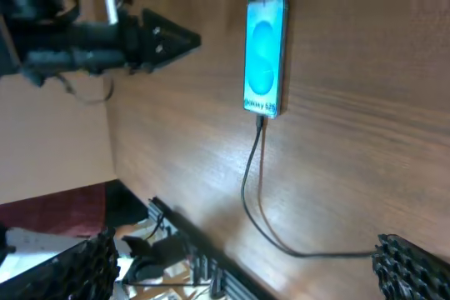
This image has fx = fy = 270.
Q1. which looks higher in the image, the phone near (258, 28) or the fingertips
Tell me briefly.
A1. The phone near (258, 28) is higher in the image.

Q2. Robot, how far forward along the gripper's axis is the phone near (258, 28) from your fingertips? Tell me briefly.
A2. Approximately 32.2 cm.

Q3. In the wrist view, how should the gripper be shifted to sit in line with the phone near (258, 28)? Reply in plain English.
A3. Needs 1.3 cm to the right and 6.8 cm up to point at the phone near (258, 28).

